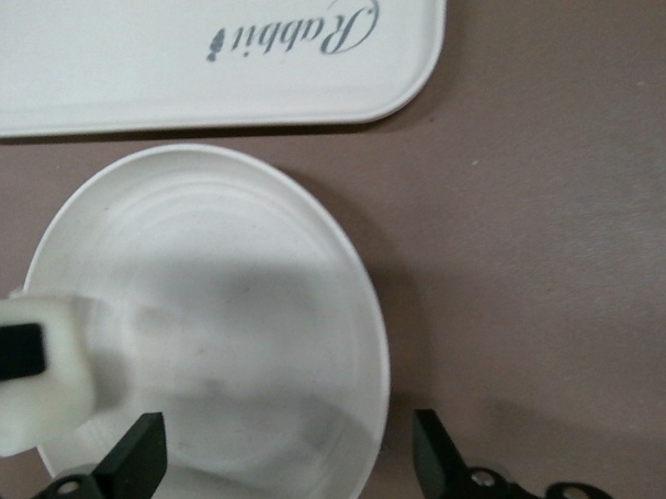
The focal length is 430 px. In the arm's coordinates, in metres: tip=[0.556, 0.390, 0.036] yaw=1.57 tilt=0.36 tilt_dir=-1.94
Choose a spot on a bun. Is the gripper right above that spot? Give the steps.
Bun: at (30, 385)
Spot straight below the gripper: (313, 398)
Error right in the image ≈ -0.128 m
Error up in the image ≈ 0.005 m
Image right, in the arm's axes = (cos(yaw), sin(yaw)) = (cos(1.57), sin(1.57)) = (0.001, 1.000)
Image up, in the arm's axes = (-sin(yaw), cos(yaw)) = (-1.000, 0.001)
Move = error right × image right + error up × image up = -0.128 × (0.001, 1.000) + 0.005 × (-1.000, 0.001) = (-0.005, -0.128) m
New position = tip + move = (0.556, 0.390) + (-0.005, -0.128) = (0.551, 0.262) m
Distance to move = √((-0.005)² + (-0.128)²) = 0.128 m
Lined up (within 0.02 m)? 0.128 ≥ 0.02, so no
